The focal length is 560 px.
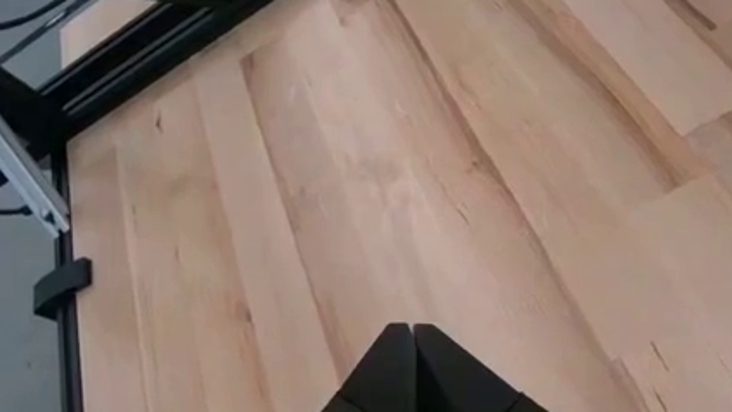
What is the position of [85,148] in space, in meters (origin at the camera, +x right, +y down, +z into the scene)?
(-0.266, -0.054, 0.535)

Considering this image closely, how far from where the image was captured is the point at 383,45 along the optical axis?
43.3 cm

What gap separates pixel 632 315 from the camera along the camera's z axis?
276 mm

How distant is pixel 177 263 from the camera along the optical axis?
419 millimetres

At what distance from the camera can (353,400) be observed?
0.231ft

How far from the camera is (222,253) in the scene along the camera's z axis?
40.6 centimetres

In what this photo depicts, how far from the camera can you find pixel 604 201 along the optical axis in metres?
0.309

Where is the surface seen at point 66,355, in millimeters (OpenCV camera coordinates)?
(-233, 117, 427)

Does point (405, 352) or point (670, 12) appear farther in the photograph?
point (670, 12)

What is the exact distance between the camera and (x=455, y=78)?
391 mm

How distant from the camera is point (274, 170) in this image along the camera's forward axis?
0.422m

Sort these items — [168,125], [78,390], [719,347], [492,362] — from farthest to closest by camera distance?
[168,125], [78,390], [492,362], [719,347]

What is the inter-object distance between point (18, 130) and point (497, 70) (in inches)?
17.03

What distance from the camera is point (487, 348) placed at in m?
0.298

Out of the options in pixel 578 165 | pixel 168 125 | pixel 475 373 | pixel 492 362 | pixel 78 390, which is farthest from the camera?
pixel 168 125

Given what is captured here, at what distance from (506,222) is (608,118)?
3.37 inches

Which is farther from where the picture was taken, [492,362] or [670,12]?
[670,12]

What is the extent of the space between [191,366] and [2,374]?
1602 mm

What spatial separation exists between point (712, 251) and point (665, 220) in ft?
0.089

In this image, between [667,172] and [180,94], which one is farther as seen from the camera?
[180,94]

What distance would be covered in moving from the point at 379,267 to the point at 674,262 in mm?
162

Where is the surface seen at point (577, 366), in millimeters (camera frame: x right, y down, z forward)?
(106, 81, 275)

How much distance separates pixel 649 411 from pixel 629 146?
5.72 inches
